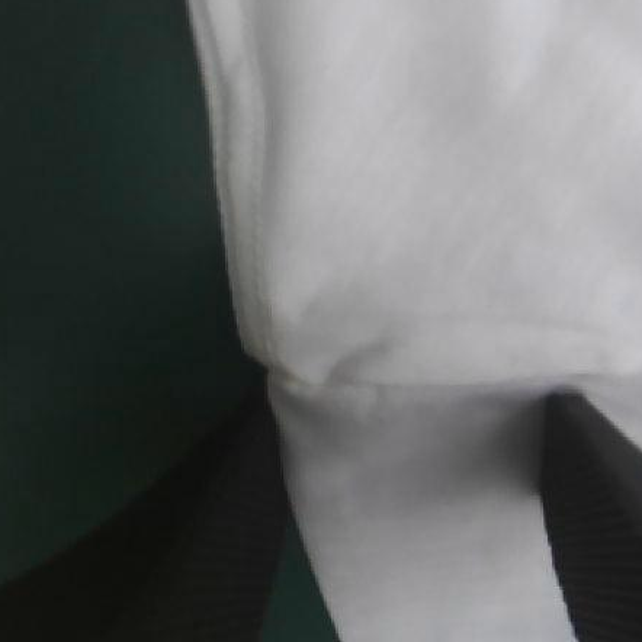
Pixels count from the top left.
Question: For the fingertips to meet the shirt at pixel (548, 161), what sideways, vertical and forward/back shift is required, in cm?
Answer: right 2 centimetres / up 5 centimetres / back 0 centimetres

